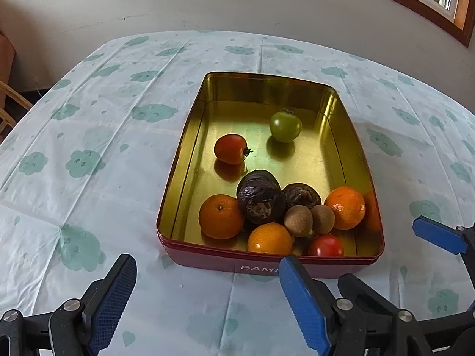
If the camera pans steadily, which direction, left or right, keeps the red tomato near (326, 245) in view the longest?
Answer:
Right.
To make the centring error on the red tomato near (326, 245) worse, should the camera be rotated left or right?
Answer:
Left.
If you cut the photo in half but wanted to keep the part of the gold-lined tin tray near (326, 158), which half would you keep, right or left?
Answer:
Right.
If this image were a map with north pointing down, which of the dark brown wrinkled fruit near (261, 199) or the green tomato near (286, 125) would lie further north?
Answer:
The dark brown wrinkled fruit.
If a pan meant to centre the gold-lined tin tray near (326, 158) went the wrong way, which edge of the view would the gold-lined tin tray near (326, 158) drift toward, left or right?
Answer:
Right.
